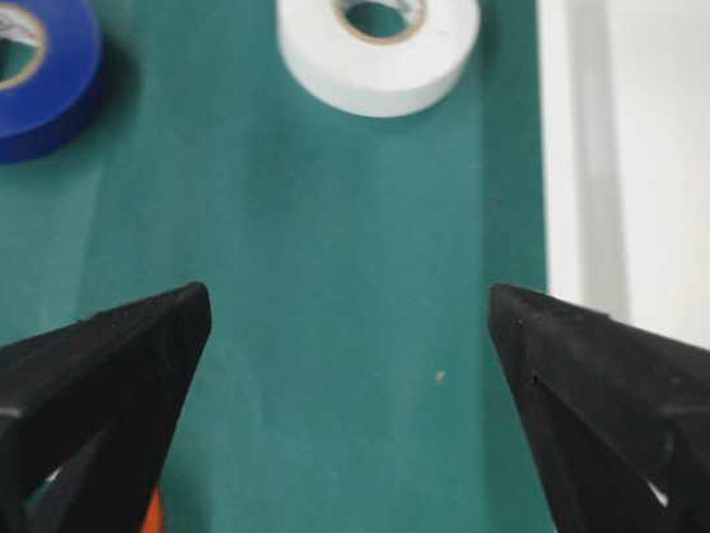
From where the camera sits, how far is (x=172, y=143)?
12.39 inches

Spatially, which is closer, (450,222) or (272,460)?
(272,460)

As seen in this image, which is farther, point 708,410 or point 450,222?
point 450,222

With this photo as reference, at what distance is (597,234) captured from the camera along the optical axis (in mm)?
314

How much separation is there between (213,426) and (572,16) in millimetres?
219

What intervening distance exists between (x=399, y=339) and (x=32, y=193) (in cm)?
14.0

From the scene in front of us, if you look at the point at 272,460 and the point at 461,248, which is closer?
the point at 272,460

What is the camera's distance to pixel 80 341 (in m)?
0.11

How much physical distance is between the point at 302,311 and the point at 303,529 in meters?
0.07

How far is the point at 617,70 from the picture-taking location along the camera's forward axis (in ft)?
1.13

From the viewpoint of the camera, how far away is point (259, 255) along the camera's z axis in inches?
11.85

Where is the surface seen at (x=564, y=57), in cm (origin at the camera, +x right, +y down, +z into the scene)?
(7.2, -7.2, 29.5)

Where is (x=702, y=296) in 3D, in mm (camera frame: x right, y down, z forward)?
(126, 11, 310)

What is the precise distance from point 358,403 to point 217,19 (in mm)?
163

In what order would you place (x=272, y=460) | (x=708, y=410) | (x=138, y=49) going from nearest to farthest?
(x=708, y=410) < (x=272, y=460) < (x=138, y=49)

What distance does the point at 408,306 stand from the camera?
0.30 meters

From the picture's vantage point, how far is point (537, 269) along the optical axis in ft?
1.01

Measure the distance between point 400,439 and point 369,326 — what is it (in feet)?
0.13

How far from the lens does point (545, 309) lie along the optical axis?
0.13 meters

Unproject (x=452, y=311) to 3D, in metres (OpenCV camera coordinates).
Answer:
(0.034, 0.016, 0.300)

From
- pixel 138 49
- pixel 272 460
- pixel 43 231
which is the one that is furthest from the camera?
pixel 138 49

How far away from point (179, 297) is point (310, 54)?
0.626 feet

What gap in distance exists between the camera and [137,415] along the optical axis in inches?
5.12
